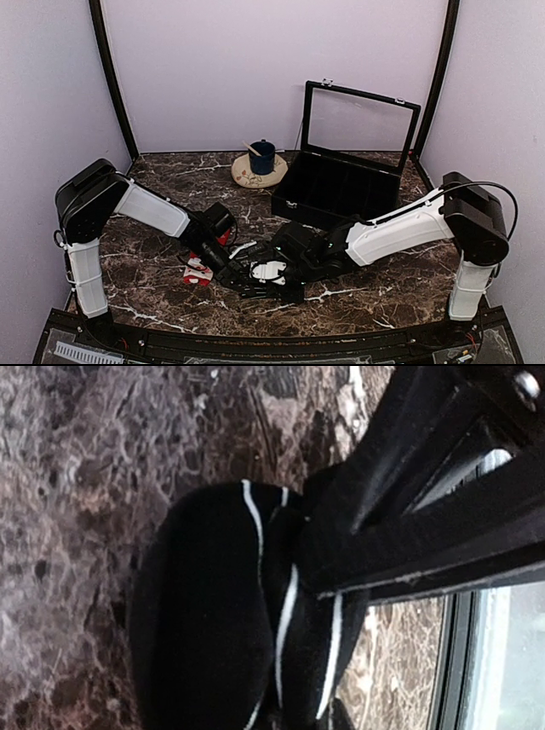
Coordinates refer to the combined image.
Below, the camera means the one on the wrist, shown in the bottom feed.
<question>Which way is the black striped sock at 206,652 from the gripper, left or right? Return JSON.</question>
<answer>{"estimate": "left"}</answer>
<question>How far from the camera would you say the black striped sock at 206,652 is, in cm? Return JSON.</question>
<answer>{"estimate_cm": 8.0}</answer>
